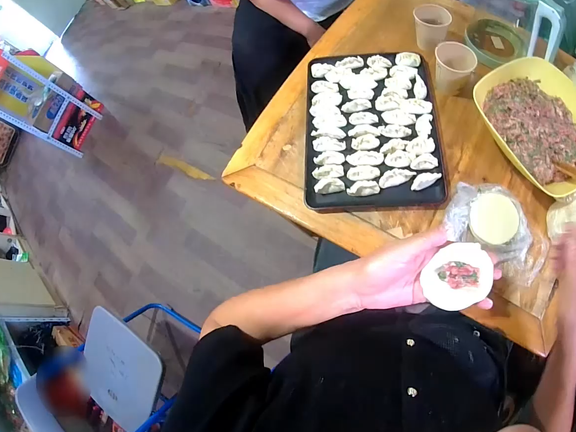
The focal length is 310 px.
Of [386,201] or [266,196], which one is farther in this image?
[266,196]

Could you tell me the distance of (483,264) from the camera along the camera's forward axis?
26.8cm

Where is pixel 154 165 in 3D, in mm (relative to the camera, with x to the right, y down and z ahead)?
(-709, -275, 1484)

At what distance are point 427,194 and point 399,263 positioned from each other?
221mm

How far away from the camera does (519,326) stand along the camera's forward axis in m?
0.356

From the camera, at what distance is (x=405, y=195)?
0.457 meters

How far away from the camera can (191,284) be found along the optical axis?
124.9 centimetres

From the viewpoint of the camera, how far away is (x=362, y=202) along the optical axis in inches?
18.81

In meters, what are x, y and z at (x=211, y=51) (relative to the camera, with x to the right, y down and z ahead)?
(-0.504, -1.022, 1.656)

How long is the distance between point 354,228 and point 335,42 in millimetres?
412

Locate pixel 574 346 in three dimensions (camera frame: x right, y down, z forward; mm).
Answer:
(334, 148, 212)

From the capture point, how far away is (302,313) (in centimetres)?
34.9

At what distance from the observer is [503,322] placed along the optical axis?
14.43 inches

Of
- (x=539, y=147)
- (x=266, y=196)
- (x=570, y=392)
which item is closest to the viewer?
(x=570, y=392)

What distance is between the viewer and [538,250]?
370 mm

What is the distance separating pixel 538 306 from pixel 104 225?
1.845 m

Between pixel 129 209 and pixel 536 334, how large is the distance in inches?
66.22

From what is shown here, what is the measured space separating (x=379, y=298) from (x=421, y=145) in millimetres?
282

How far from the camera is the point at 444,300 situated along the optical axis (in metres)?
0.278

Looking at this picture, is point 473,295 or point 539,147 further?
point 539,147

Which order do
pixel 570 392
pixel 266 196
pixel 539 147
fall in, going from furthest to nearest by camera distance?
pixel 266 196 → pixel 539 147 → pixel 570 392

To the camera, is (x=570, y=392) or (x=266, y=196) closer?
(x=570, y=392)

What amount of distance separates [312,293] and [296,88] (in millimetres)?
408
